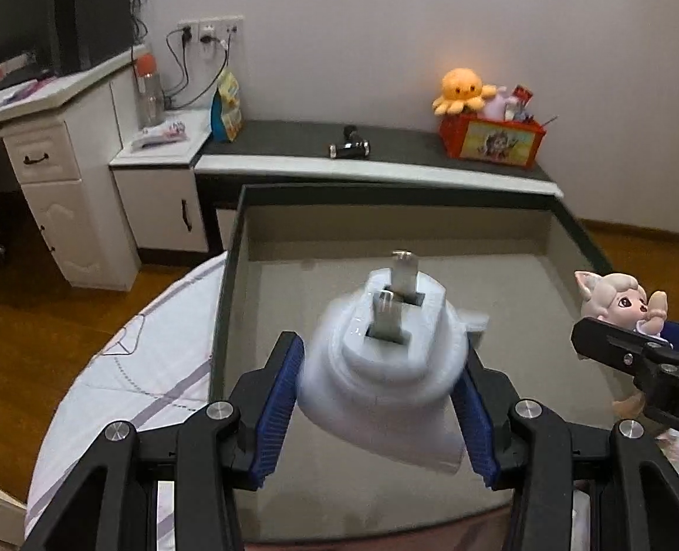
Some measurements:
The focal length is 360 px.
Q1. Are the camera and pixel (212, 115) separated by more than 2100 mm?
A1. no

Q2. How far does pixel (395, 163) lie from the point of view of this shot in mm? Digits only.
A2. 1040

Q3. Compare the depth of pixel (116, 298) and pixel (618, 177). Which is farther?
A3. pixel (618, 177)

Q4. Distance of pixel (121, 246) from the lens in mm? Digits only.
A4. 1080

